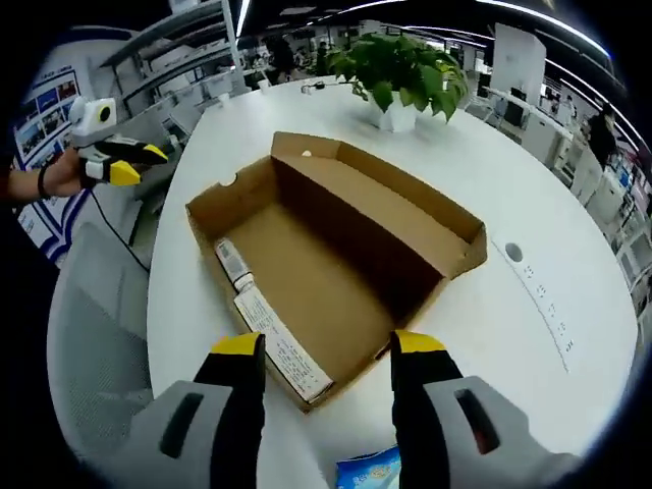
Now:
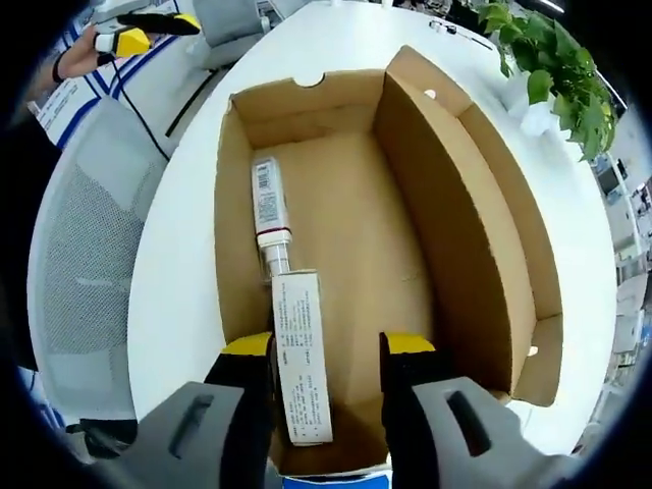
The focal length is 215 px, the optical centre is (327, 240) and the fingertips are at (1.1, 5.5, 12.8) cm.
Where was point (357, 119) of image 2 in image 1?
[268, 193]
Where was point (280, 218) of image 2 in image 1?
[244, 268]
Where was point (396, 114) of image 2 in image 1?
[291, 179]
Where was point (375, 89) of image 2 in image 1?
[270, 169]
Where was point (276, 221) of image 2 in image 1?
[242, 271]
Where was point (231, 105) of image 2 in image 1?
[189, 211]
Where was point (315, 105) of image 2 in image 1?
[238, 195]
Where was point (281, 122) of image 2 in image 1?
[223, 215]
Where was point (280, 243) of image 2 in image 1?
[249, 281]
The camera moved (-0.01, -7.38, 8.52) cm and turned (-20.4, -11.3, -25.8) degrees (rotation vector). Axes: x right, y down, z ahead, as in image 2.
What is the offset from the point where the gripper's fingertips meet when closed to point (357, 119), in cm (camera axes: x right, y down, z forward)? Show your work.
Match in image 1: (268, 193)
Lens distortion: too large to triangulate
Depth ≈ 21.2 cm
Right of the camera ≈ 3.4 cm
Down from the camera ≈ -13.6 cm
From the fingertips = (right, down, depth) − fingertips = (3.4, -13.6, 21.2) − (1.1, 5.5, 12.8) = (2.3, -19.1, 8.4) cm
Between the fingers? no
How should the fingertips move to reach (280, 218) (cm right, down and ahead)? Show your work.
Match in image 1: (244, 268)
Lens distortion: small
Corrected for the turn = (244, 268) rotated by (20.4, 11.3, 25.8) degrees = (300, 164)
Disparity in y = 164 − 218 = -54 px
Pixels from centre = 164 − 240 = -76 px
Depth = (focal length × move down − pixels from centre × move ahead) / disparity = (215 × (-7.38) − (-76) × 8.52) / (-54) = (-1586.7 − (-647.52)) / (-54) = -939.18 / (-54) = 17.4 cm
Right of the camera = (x − centre x) × depth / focal length = (280 − 327) × 17.4 / 215 = -3.8 cm
Down from the camera = (y − centre y) × depth / focal length = (218 − 240) × 17.4 / 215 = -1.8 cm
From the fingertips = (right, down, depth) − fingertips = (-3.8, -1.8, 17.4) − (1.1, 5.5, 12.8) = (-4.9, -7.3, 4.6) cm
Between the fingers? no
